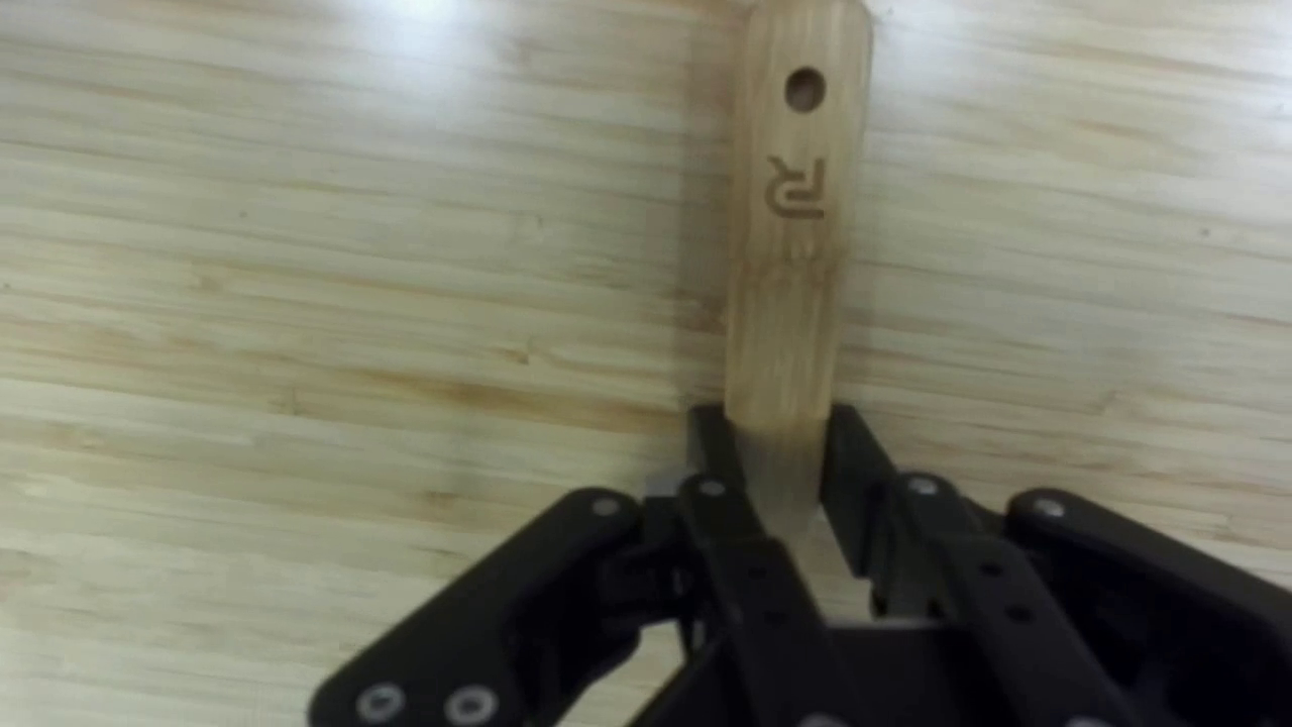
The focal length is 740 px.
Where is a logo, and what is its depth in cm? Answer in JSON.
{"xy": [800, 195], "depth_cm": 13.9}
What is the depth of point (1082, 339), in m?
0.17
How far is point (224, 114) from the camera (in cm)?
15.7
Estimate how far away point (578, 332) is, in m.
0.17
